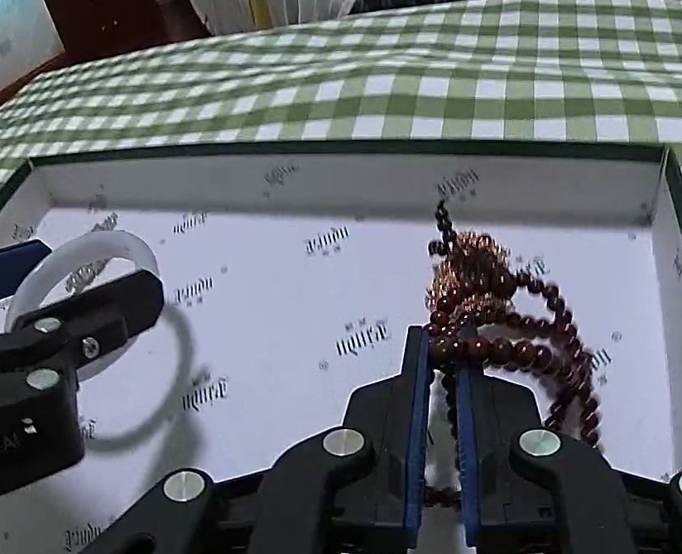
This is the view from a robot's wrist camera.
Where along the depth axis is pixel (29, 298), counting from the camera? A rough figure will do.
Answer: 17cm or so.
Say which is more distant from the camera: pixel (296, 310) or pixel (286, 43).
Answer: I think pixel (286, 43).
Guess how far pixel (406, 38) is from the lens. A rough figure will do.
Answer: Roughly 33cm.
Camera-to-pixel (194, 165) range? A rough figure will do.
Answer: It's about 22cm away.
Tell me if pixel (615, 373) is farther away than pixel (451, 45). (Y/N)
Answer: N
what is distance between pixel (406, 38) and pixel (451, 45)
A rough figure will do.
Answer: ~4cm
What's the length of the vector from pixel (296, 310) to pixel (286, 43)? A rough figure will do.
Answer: Estimated: 27cm.
